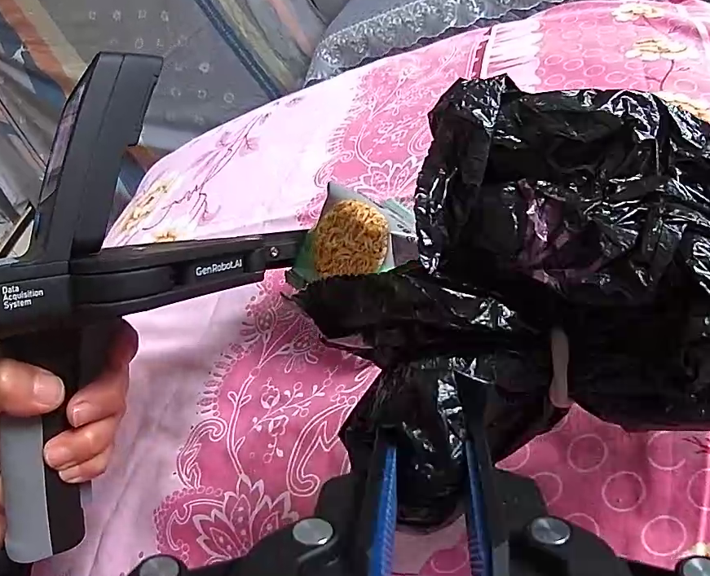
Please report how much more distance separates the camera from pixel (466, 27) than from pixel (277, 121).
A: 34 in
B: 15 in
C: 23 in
C
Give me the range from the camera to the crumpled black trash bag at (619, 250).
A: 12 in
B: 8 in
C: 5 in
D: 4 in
D
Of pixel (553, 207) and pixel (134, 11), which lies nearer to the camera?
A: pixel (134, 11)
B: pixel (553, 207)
B
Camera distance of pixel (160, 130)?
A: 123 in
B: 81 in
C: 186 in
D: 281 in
B
